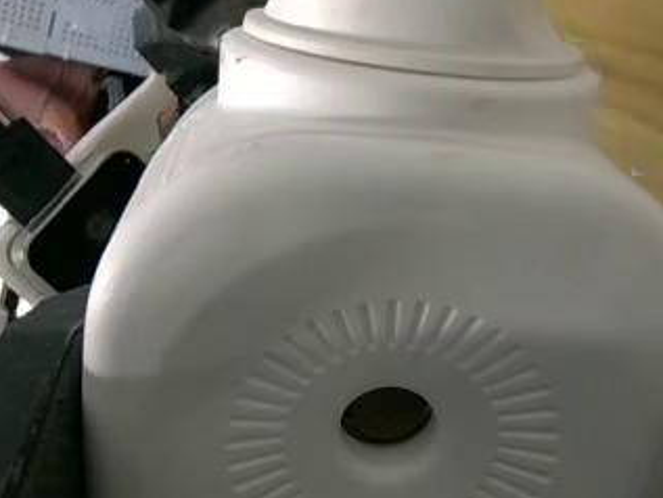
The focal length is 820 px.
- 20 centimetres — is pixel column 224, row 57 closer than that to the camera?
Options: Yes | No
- Yes
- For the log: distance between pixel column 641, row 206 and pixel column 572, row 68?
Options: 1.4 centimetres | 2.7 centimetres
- 1.4 centimetres
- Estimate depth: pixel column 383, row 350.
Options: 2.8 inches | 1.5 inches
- 2.8 inches
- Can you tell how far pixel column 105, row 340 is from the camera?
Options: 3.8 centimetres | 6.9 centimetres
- 6.9 centimetres
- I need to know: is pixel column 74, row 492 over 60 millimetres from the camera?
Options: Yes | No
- Yes
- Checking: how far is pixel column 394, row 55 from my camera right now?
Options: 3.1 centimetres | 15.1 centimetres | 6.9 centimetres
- 6.9 centimetres
